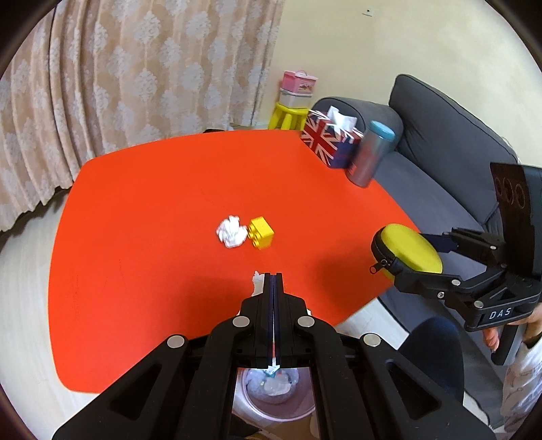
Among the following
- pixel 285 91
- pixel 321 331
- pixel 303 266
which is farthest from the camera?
pixel 285 91

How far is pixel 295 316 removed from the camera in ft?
0.28

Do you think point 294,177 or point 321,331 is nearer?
point 321,331

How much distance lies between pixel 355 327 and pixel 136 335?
0.78 meters

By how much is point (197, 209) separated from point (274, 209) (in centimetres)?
13.2

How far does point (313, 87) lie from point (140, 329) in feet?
5.70

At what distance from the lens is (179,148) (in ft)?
1.44

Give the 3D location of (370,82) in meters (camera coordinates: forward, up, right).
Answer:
(1.084, 1.043, 0.688)

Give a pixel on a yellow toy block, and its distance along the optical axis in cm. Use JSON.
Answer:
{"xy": [260, 233], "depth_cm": 28.3}

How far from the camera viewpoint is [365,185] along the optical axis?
0.47m

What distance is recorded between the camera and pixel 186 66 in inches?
30.98

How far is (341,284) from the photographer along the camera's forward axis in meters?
0.29

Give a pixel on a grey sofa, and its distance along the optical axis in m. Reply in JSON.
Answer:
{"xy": [440, 141], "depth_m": 0.685}

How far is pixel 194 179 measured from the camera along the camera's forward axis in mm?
374

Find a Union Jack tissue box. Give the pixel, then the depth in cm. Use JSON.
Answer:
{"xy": [330, 140], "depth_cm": 46.7}

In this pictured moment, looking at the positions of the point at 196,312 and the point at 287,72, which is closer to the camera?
the point at 196,312

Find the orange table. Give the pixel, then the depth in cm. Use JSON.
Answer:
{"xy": [152, 209], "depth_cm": 30.8}

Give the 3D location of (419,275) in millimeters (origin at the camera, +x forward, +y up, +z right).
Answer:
(122, -34, 106)

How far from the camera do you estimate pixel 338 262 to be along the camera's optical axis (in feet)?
1.03

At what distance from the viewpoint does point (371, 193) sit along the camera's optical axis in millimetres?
470

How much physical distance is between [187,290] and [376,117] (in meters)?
0.77
